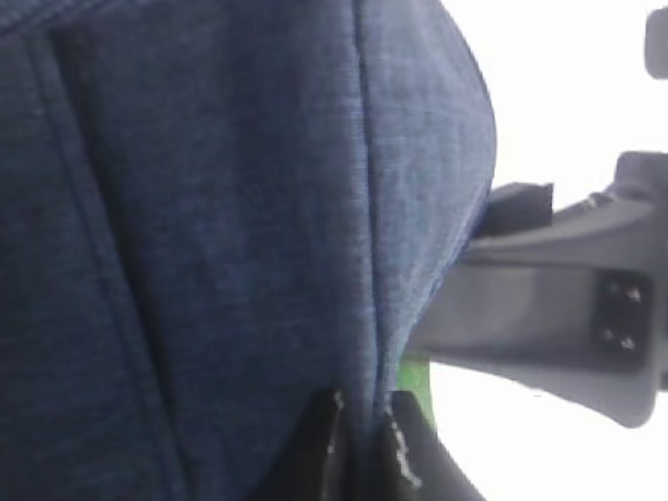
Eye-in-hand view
camera range to the spot at pixel (489, 423) (cm)	44
the spot at pixel (481, 3) camera depth (cm)	46
the spot at pixel (528, 97) to the spot at pixel (481, 3) straight line (cm)	7
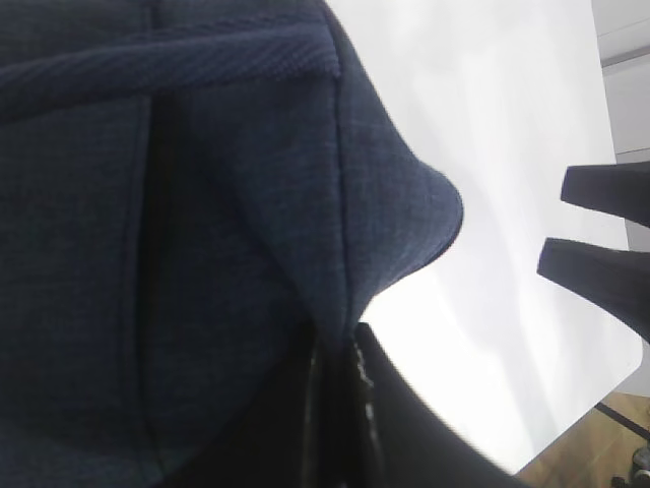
camera range to the spot at pixel (425, 334) (cm)	48
the spot at pixel (221, 344) camera depth (cm)	12
the spot at pixel (221, 344) to the spot at pixel (425, 334) straight line (cm)	39
